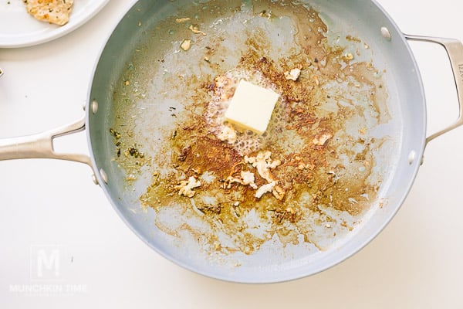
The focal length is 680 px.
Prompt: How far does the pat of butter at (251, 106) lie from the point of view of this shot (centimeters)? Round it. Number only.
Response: 59

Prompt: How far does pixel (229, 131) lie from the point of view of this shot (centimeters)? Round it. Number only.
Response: 61

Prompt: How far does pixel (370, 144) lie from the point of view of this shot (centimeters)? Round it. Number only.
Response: 61

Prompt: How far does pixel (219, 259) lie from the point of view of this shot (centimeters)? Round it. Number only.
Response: 60

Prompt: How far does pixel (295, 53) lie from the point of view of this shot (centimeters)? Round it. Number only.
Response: 61

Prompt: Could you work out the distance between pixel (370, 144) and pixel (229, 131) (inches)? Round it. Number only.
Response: 5

